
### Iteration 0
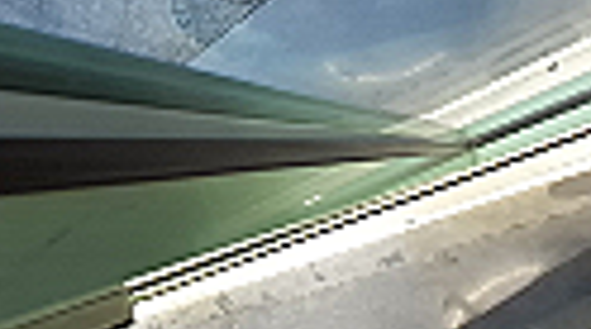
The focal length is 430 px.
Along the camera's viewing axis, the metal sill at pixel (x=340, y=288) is 1042mm out.
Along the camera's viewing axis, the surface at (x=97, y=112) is 160mm out.

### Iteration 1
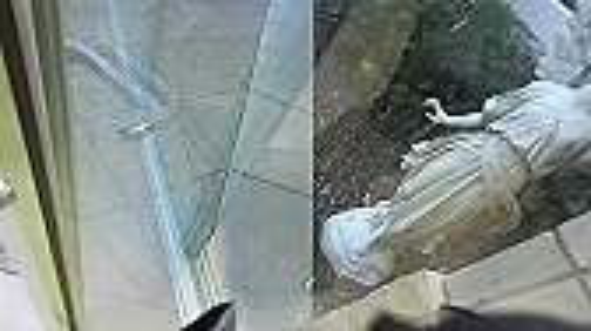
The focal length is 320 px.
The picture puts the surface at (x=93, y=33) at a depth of 357mm.

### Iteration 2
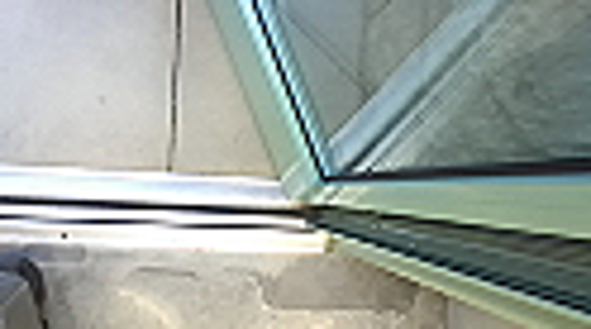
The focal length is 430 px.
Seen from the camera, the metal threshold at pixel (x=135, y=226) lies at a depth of 1078mm.
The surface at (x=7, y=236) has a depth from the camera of 1002mm.

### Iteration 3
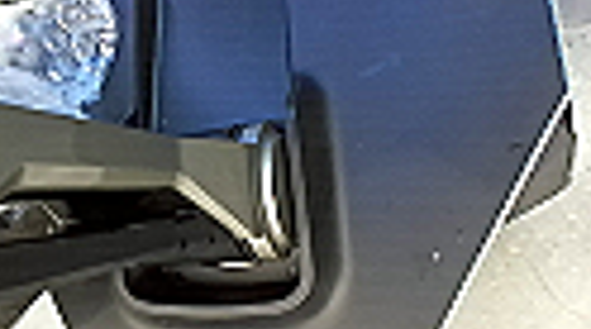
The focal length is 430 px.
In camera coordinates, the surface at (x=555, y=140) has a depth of 376mm.
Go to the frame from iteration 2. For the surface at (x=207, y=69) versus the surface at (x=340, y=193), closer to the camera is the surface at (x=340, y=193).
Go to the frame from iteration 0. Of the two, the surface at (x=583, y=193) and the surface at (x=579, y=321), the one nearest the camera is the surface at (x=579, y=321).
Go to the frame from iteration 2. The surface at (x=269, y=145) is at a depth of 1131mm.
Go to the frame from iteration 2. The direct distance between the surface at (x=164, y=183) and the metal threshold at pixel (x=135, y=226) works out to 133mm.
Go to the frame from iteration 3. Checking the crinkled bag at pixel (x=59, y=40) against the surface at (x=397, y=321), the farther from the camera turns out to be the crinkled bag at pixel (x=59, y=40).
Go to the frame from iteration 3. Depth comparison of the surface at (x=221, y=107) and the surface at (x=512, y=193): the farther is the surface at (x=221, y=107).
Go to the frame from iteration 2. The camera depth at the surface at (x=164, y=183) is 1091mm.
